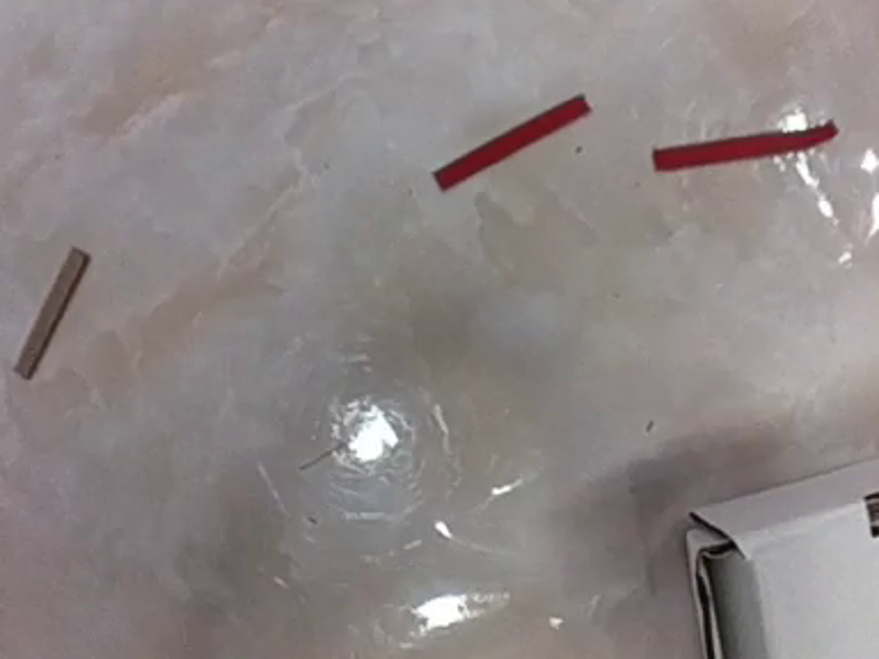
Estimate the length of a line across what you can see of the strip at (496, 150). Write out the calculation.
Real span ≈ 3.4 cm
Opposite edges: (439, 181), (584, 103)
Apparent span = √((584 - 439)² + (181 - 103)²) = 165 px
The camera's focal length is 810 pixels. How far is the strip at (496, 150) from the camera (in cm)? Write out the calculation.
Depth = focal length · real span / apparent span = 810 · 3.4 / 165 = 16.7 cm
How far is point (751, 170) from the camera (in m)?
0.165
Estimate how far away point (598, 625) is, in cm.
14.8
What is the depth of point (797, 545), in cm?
12.4
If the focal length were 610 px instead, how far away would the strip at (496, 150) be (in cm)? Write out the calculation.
Depth = focal length · real span / apparent span = 610 · 3.4 / 165 = 12.6 cm
